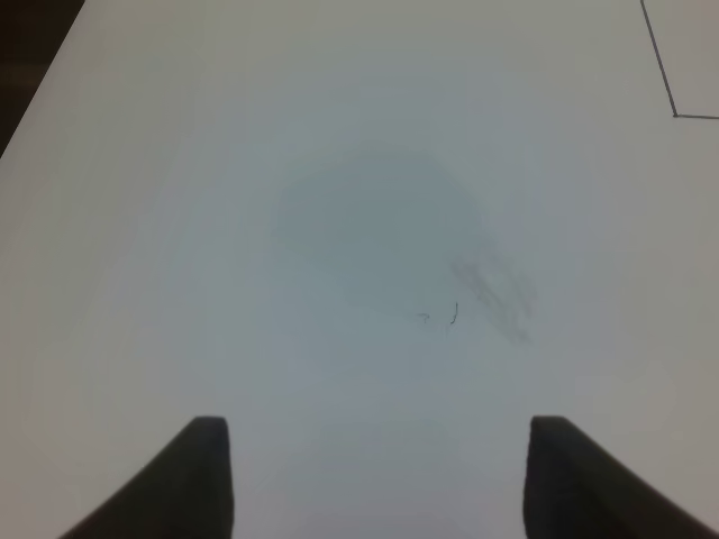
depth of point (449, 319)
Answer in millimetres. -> 404 mm
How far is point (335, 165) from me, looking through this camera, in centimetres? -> 47.4 cm
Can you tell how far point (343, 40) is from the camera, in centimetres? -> 55.2 cm
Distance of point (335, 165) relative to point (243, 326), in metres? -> 0.139 m
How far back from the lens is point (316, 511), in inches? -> 13.4 in
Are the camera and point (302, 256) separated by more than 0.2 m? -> Yes
